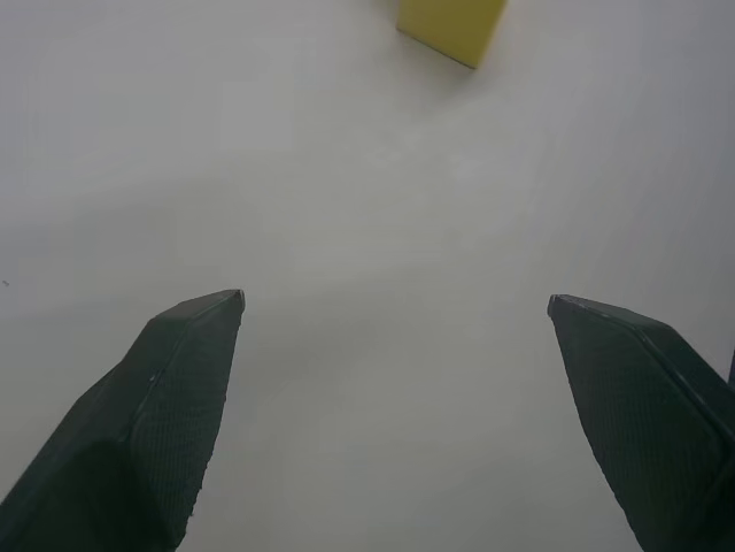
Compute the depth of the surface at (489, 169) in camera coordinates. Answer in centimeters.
18.4 cm
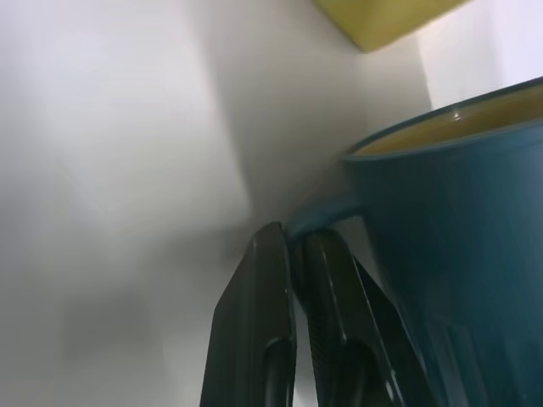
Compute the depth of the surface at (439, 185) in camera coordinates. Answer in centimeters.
6.5 cm
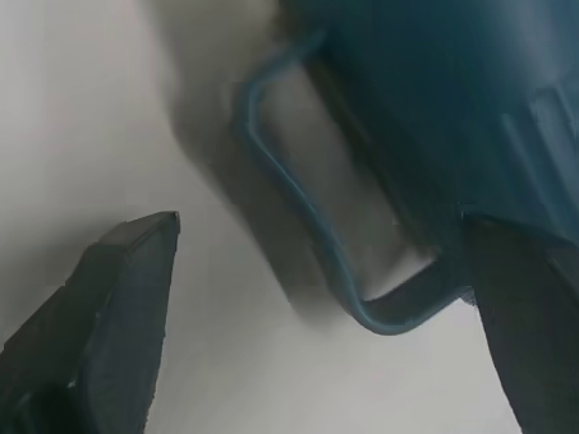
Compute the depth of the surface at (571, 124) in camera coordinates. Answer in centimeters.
9.7 cm
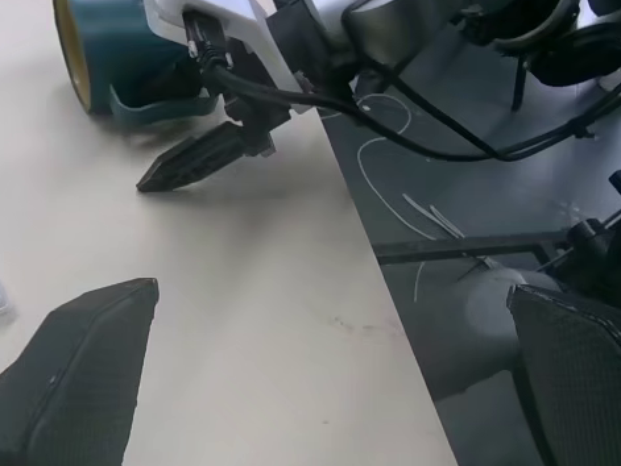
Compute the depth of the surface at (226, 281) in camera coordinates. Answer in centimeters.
27.5 cm
